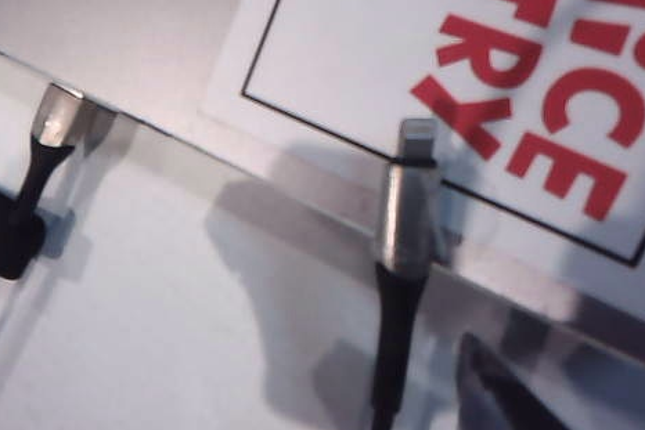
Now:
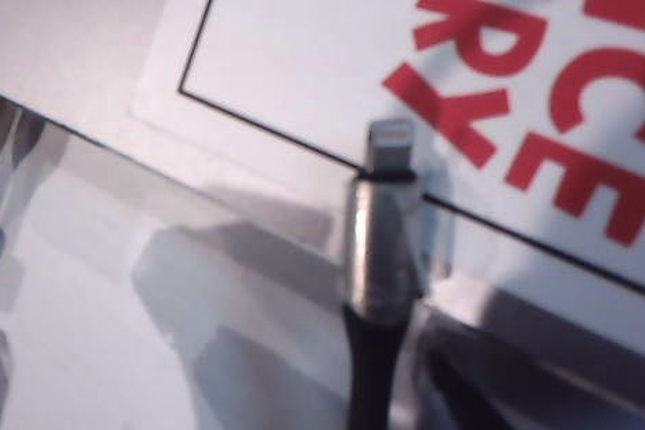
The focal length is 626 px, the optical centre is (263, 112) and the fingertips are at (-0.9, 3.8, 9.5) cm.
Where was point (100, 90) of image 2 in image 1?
[173, 91]
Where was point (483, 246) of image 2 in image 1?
[488, 221]
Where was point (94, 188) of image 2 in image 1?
[157, 176]
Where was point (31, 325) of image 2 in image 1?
[97, 291]
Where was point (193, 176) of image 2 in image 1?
[251, 162]
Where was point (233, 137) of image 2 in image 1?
[287, 132]
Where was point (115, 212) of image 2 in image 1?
[176, 196]
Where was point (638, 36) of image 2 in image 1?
[612, 60]
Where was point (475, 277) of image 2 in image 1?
[481, 244]
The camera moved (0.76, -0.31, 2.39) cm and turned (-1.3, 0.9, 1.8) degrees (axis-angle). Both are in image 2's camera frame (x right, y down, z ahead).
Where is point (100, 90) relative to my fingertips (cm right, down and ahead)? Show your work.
In image 1: (173, 91)
Lens distortion: small
With the camera's turn undone = (173, 91) rotated by (1.3, -0.9, -1.8) degrees = (162, 80)
Disparity in x = 162 - 100 = 62 px
Pixels from centre = 162 - 263 = -101 px
Depth = (focal length * move right - pixels from centre * move ahead) / disparity = (626 * 0.76 - (-101) * 2.39) / 62 = (475.76 - (-241.39)) / 62 = 717.15 / 62 = 11.6 cm
Right of the camera = (x - centre x) * depth / focal length = (100 - 263) * 11.6 / 626 = -3.0 cm
Down from the camera = (y - centre y) * depth / focal length = (90 - 112) * 11.6 / 626 = -0.4 cm
Offset = (right, down, depth) - fingertips = (-3.0, -0.4, 11.6) - (-0.9, 3.8, 9.5) = (-2.1, -4.2, 2.1) cm
Between the fingers? no
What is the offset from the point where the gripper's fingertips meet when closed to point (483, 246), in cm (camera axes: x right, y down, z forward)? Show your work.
In image 1: (488, 221)
Lens distortion: small
With the camera's turn undone = (488, 221) rotated by (1.3, -0.9, -1.8) degrees = (479, 199)
Disparity in y = 199 - 246 = -47 px
Pixels from centre = 199 - 112 = 87 px
Depth = (focal length * move down - pixels from centre * move ahead) / disparity = (626 * (-0.31) - 87 * 2.39) / (-47) = (-194.06 - 207.93) / (-47) = -401.99 / (-47) = 8.6 cm
Right of the camera = (x - centre x) * depth / focal length = (483 - 263) * 8.6 / 626 = 3.0 cm
Down from the camera = (y - centre y) * depth / focal length = (246 - 112) * 8.6 / 626 = 1.8 cm
Offset = (right, down, depth) - fingertips = (3.0, 1.8, 8.6) - (-0.9, 3.8, 9.5) = (3.9, -2.0, -0.9) cm
Between the fingers? no
